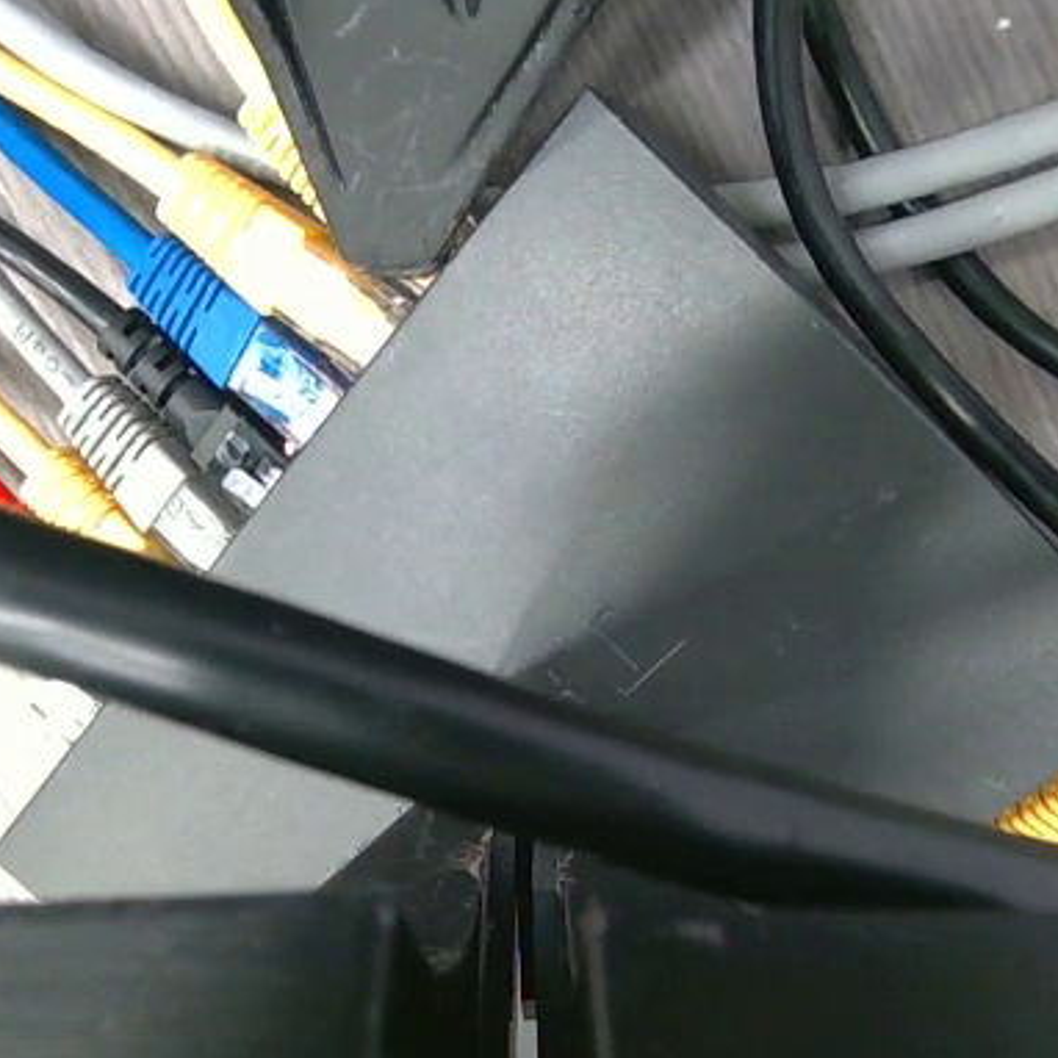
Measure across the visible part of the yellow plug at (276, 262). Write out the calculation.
Physical size ≈ 1.4 cm
Endpoints: (252, 303), (305, 215)
Apparent size = √((305 − 252)² + (303 − 215)²) = 103 px
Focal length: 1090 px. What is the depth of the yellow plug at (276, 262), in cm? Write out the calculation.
Distance = focal length × physical size / apparent size = 1090 × 1.4 / 103 = 14.8 cm
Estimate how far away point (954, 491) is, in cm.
13.0
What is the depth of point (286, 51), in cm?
11.8
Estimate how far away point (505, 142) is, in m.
0.126
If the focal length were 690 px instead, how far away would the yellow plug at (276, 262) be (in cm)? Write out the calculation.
Distance = focal length × physical size / apparent size = 690 × 1.4 / 103 = 9.4 cm
